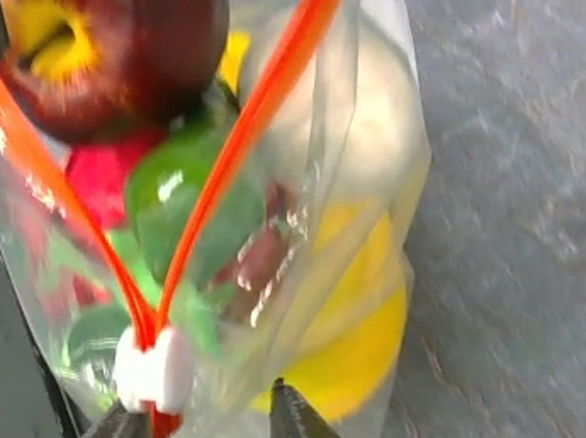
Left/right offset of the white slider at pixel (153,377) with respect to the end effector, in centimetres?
left 1.0
